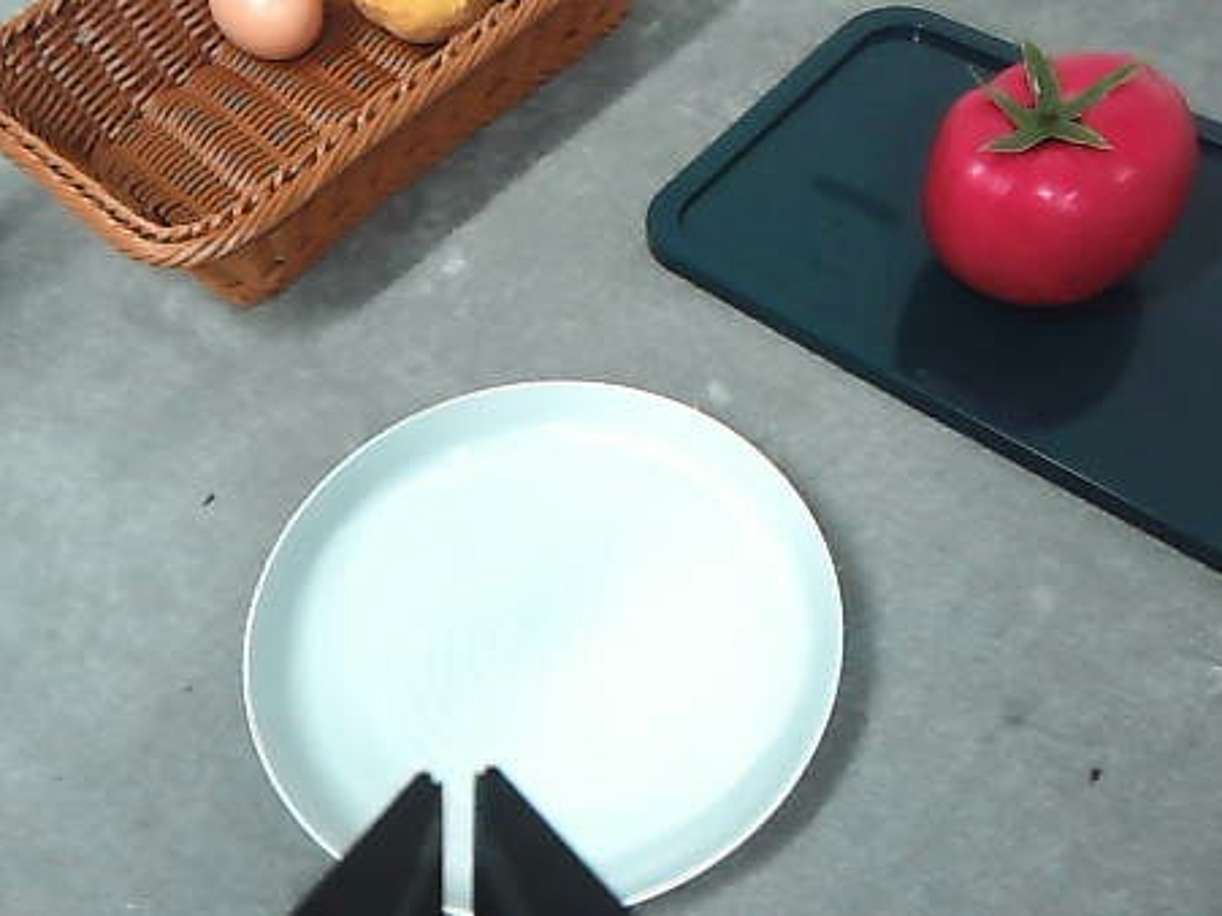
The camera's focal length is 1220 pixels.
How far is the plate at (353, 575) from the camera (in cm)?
38.6
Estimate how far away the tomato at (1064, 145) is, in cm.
38.2
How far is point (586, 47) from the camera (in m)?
0.540
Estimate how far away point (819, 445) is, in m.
0.413
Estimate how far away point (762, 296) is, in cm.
44.0
